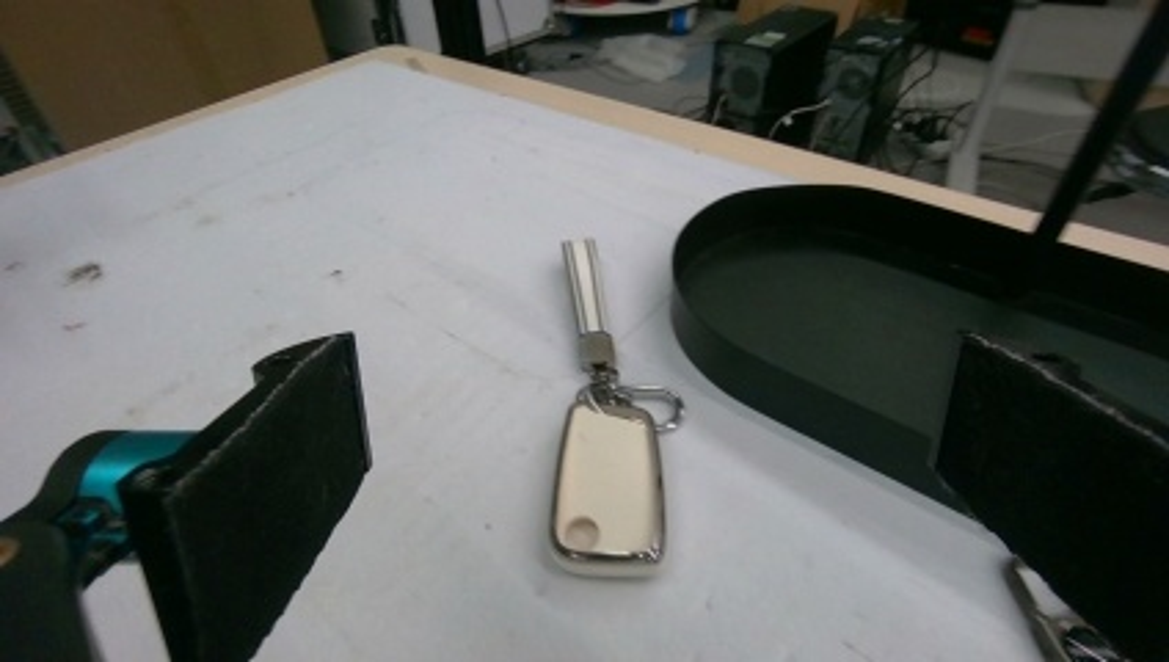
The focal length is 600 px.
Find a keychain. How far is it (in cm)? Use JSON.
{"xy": [607, 497], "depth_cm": 21.1}
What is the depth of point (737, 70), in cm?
152.0
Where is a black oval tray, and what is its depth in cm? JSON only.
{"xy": [839, 279], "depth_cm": 31.7}
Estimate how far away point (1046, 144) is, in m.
1.747
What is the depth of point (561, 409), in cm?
26.1
